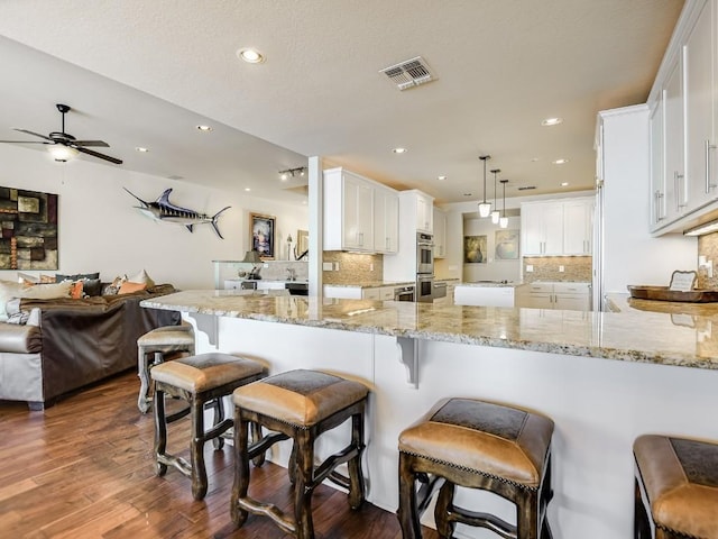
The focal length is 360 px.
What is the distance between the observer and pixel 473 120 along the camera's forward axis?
3.27 metres

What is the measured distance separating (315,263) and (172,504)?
2973 millimetres

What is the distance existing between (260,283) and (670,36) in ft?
16.9

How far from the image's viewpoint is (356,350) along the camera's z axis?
5.78 feet

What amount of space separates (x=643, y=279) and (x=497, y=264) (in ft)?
16.9

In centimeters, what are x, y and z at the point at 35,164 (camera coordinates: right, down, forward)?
(-445, -144, 498)

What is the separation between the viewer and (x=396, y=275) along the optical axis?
599 cm

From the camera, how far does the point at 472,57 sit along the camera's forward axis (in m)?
2.27

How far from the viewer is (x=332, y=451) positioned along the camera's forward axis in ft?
6.22

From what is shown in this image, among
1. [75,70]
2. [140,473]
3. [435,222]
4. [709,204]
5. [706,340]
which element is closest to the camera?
[706,340]

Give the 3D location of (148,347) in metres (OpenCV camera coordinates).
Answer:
(-1.56, 0.58, 2.70)

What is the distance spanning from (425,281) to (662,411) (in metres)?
4.92

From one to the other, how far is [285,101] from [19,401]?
339cm

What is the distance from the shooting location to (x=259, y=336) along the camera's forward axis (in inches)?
82.7

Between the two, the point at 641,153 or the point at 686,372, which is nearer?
the point at 686,372

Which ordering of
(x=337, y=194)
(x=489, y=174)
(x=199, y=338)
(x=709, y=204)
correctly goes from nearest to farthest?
(x=709, y=204)
(x=199, y=338)
(x=337, y=194)
(x=489, y=174)

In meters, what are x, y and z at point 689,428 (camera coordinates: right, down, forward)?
(1.00, 0.48, 1.10)

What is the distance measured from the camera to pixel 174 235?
667 cm

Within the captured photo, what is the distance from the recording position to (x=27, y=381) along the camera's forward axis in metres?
2.94

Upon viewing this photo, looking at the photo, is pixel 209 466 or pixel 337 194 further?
pixel 337 194

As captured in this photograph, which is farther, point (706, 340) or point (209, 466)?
point (209, 466)

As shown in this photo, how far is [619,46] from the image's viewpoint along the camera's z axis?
7.08 feet

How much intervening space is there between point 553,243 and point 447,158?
2986 mm
